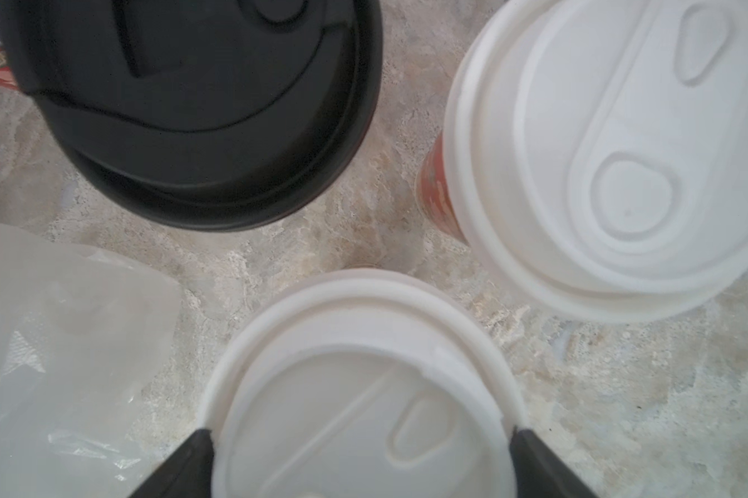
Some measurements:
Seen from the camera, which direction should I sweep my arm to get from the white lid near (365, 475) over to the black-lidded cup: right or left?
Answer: left
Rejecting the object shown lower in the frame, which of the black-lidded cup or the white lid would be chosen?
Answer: the black-lidded cup
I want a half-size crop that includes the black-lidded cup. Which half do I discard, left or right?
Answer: right
